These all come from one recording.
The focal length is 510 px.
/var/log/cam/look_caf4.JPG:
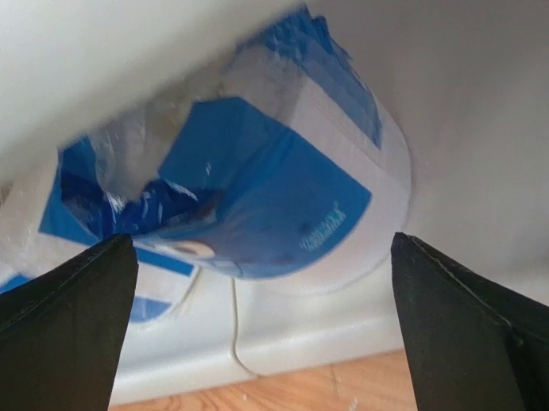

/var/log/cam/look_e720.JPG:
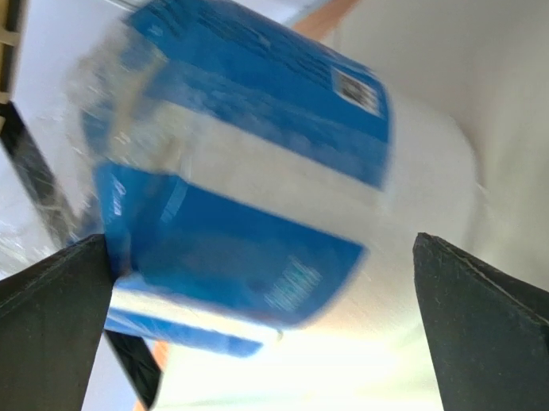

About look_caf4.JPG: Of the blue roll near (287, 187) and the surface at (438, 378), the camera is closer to the surface at (438, 378).
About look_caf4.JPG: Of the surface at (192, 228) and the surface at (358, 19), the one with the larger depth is the surface at (358, 19).
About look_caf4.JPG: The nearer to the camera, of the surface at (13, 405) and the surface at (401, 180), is the surface at (13, 405).
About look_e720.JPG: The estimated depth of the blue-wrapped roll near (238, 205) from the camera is 133 mm.
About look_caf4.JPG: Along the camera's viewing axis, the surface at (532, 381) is 70 mm out.
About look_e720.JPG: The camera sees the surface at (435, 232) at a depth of 165 mm.
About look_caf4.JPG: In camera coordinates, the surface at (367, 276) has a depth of 231 mm.
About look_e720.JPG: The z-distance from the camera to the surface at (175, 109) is 130 mm.
